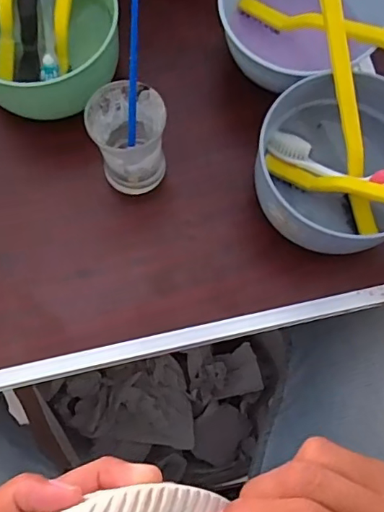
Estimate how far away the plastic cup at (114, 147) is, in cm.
33.1
